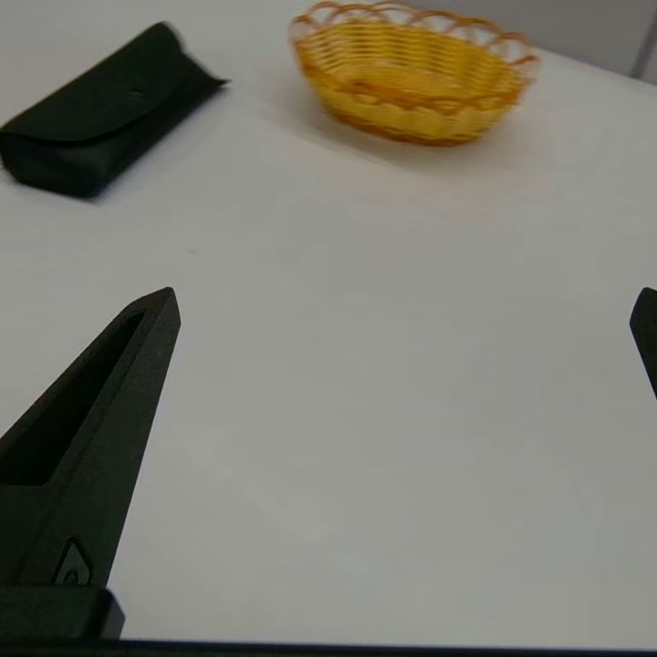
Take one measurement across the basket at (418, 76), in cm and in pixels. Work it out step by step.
Physical size ≈ 16.1 cm
Edges: (296, 55), (522, 92)
Size in pixels = √((522 − 296)² + (92 − 55)²) = 229 px
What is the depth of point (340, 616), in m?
0.221
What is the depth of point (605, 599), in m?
0.228
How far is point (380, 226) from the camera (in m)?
0.369
